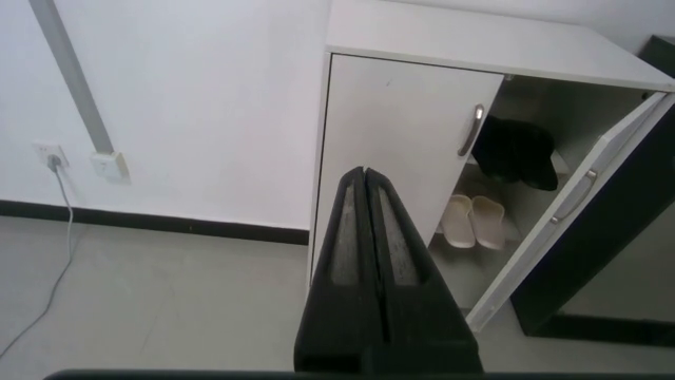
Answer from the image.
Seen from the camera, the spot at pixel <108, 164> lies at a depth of 41.9 inches.
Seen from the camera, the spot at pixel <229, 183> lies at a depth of 44.7 inches.
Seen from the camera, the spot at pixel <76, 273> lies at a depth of 45.1 inches.
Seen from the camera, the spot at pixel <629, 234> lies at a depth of 31.3 inches.
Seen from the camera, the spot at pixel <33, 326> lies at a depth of 40.1 inches.
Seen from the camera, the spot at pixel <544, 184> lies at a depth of 28.1 inches.
